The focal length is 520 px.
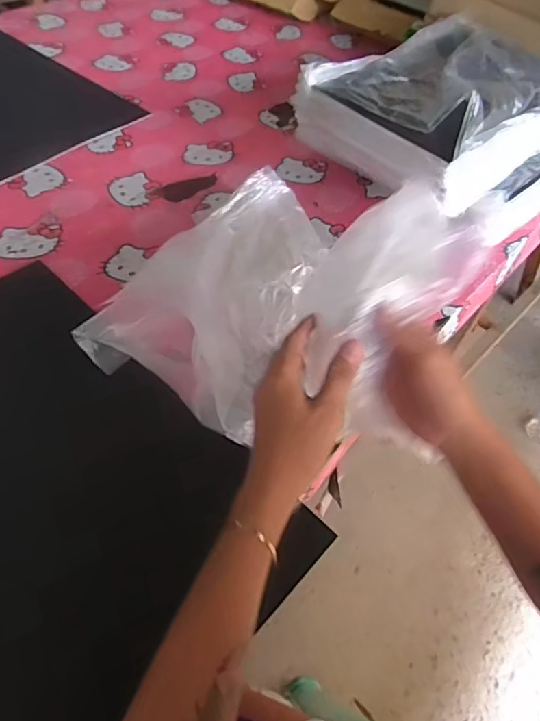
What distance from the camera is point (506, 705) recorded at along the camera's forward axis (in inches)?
47.46

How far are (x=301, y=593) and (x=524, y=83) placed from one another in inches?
46.41

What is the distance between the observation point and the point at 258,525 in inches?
14.11

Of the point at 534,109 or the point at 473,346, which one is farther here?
the point at 473,346

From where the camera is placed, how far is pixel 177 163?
0.849 m

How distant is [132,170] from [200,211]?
0.523ft

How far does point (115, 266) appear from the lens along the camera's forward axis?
2.293ft

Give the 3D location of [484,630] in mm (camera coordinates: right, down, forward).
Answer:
(545, 679, 1319)

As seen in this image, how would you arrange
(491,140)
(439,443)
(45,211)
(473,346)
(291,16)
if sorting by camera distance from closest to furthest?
(439,443) < (491,140) < (45,211) < (291,16) < (473,346)

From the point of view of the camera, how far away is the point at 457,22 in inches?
32.69

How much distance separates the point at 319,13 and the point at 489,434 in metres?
1.221

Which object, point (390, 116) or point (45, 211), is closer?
point (390, 116)

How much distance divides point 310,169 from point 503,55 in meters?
0.359

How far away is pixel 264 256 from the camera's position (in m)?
0.634

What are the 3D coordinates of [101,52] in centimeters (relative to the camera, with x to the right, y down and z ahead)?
(-36.5, -67.1, 110.4)

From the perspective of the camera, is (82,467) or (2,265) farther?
(82,467)

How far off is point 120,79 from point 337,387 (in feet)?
3.089

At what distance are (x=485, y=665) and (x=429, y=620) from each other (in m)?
0.154

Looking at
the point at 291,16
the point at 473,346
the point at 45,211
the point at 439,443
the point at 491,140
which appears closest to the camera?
the point at 439,443

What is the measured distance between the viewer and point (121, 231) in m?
0.742

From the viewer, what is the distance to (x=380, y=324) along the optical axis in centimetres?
43.1

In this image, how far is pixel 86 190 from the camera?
79.7 centimetres

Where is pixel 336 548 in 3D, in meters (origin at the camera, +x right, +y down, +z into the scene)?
(0.176, 0.485, 1.373)
